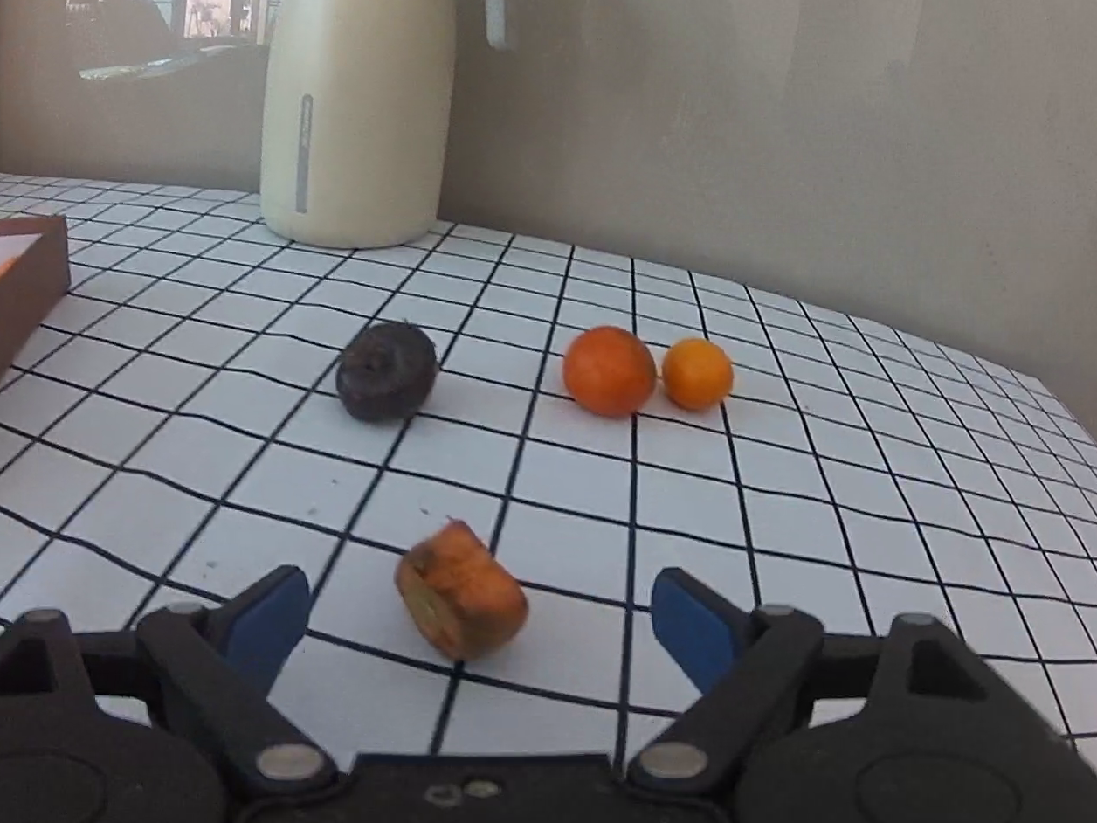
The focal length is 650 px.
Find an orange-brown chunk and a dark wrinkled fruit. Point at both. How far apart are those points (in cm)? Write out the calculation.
Orange-brown chunk: pixel (468, 606), depth ≈ 15.8 cm
Dark wrinkled fruit: pixel (386, 374), depth ≈ 25.7 cm
Offset in the image plane ≈ 7.4 cm
Depth offset = 25.7 − 15.8 = 9.9 cm
Distance = √(offset in the image plane² + depth offset²) = √(7.4² + 9.9²) = 12.4 cm
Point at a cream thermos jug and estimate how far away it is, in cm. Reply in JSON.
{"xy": [362, 54], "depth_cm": 35.7}
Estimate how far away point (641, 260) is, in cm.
52.0
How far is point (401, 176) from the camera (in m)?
0.413
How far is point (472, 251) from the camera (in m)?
0.457
